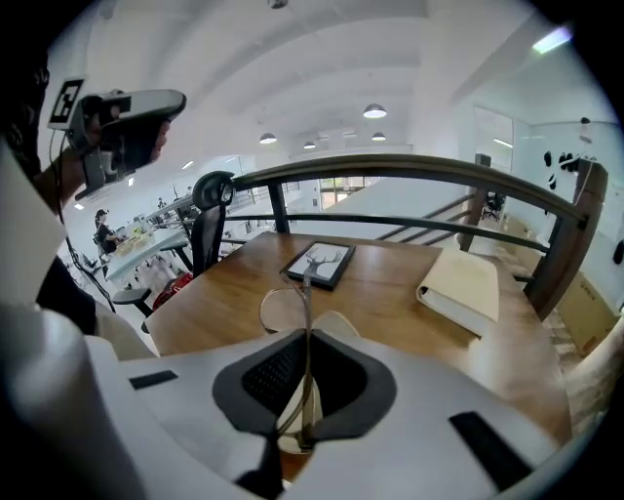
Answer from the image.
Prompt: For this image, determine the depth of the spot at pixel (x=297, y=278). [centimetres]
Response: About 35.4 cm.

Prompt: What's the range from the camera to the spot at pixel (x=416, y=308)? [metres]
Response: Close to 0.240 m.

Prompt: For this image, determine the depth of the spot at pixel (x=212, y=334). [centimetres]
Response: It's roughly 24.1 cm from the lens.

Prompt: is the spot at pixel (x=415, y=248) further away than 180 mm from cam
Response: yes

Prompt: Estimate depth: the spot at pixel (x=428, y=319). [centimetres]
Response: Roughly 21.3 cm from the viewpoint.

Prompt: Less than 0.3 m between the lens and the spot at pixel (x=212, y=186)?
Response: no

